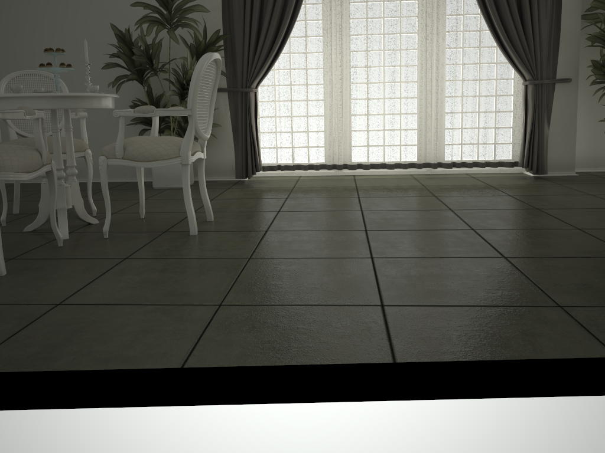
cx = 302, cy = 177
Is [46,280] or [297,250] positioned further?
[297,250]

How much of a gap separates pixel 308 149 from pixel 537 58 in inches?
93.2

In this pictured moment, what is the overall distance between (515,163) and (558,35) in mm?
1294

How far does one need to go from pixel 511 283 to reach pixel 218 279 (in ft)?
3.91

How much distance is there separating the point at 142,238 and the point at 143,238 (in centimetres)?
2

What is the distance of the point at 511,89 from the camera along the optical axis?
5.17 meters

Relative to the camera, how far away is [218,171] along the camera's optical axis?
18.3ft

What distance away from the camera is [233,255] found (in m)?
2.58

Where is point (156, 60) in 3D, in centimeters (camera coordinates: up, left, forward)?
(106, 133, 475)

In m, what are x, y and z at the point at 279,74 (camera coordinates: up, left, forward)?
(1.05, 0.23, 5.31)

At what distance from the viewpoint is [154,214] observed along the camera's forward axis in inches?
146

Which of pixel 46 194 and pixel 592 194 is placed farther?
pixel 592 194

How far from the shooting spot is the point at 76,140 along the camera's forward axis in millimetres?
3614

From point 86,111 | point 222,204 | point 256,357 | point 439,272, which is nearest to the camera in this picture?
point 256,357

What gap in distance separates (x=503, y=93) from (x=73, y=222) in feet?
13.4

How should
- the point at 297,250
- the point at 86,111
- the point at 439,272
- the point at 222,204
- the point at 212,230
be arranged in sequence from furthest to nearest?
the point at 86,111
the point at 222,204
the point at 212,230
the point at 297,250
the point at 439,272

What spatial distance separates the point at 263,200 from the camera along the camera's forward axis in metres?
4.18

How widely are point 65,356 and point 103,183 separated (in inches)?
62.3

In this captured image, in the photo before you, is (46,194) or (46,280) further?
(46,194)

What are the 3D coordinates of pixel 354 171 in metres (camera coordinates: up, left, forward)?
(0.06, -0.57, 5.71)

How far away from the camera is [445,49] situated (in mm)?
5221

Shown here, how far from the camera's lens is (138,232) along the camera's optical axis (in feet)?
10.3

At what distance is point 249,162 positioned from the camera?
5.17 metres
